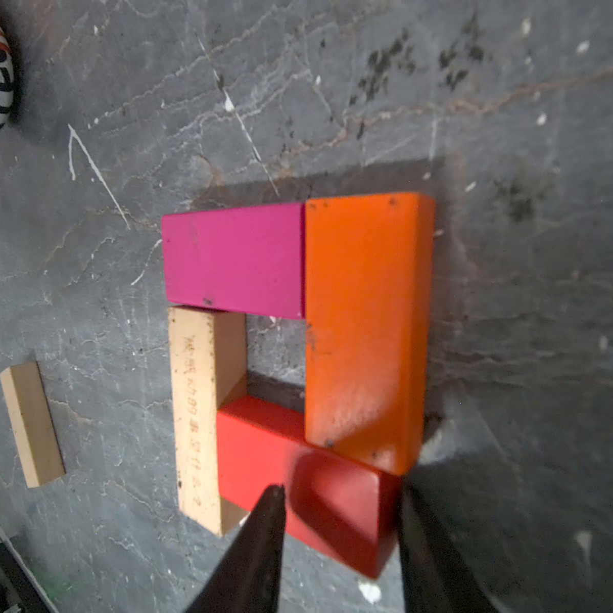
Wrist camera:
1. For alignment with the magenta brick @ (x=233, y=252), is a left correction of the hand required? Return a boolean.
True
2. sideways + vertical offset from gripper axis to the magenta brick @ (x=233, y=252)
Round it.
Left 3 centimeters, up 6 centimeters
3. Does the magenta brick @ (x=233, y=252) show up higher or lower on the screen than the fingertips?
Higher
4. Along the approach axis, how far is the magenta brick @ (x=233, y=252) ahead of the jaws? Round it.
3 centimeters
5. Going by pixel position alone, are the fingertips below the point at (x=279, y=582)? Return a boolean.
False
